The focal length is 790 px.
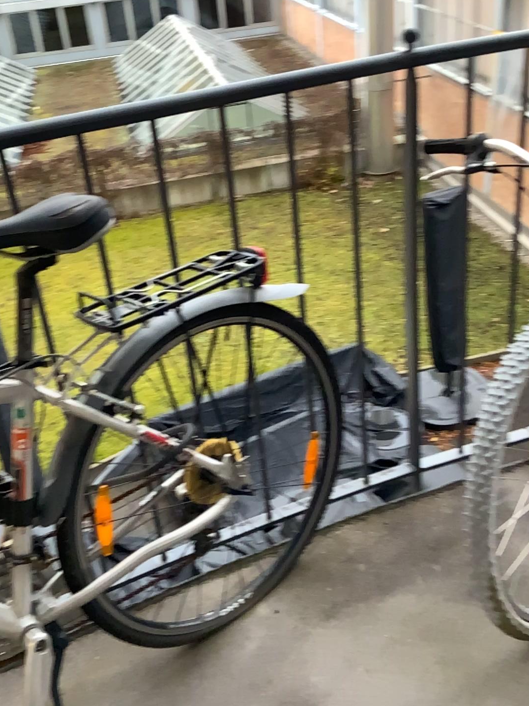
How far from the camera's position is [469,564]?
5.57 feet

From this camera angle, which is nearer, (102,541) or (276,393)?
(102,541)

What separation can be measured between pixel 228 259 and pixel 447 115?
52cm

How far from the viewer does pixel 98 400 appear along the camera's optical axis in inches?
49.7

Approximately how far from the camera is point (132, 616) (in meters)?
1.54

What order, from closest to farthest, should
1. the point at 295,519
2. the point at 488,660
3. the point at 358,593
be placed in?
the point at 488,660
the point at 358,593
the point at 295,519

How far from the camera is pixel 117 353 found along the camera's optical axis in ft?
4.29

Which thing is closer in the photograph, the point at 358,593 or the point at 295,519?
the point at 358,593

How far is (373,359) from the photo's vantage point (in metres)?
1.77

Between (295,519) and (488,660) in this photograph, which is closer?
(488,660)

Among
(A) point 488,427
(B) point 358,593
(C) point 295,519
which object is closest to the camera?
(A) point 488,427

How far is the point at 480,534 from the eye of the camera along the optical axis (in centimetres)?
148

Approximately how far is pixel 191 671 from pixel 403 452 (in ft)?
2.25

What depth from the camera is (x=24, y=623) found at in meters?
1.36

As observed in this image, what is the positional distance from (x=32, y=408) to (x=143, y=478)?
0.31m

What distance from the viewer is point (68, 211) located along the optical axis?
44.8 inches

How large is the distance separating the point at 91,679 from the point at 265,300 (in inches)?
31.4

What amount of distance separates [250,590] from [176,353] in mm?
589

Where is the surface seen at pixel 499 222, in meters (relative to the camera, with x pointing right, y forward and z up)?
(0.51, 1.72, 0.28)

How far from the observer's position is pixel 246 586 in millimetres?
1689

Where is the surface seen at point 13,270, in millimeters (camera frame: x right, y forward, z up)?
(-380, 1179, 124)

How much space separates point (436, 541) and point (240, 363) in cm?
64

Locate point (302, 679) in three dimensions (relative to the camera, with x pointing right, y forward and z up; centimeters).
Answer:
(7, 151, -61)
